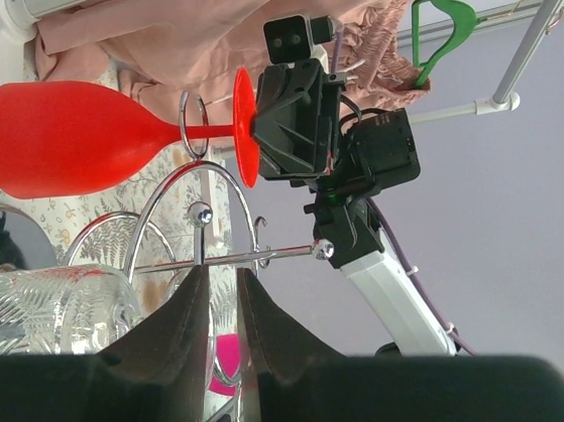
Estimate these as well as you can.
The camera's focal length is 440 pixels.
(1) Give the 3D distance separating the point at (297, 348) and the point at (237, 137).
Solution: 199 mm
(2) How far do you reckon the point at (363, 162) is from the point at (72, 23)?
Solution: 319 mm
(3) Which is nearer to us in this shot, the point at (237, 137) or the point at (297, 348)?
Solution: the point at (297, 348)
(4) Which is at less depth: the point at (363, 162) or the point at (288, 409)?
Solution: the point at (288, 409)
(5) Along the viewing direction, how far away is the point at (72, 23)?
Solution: 405 mm
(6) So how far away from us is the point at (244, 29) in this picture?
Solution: 470 mm
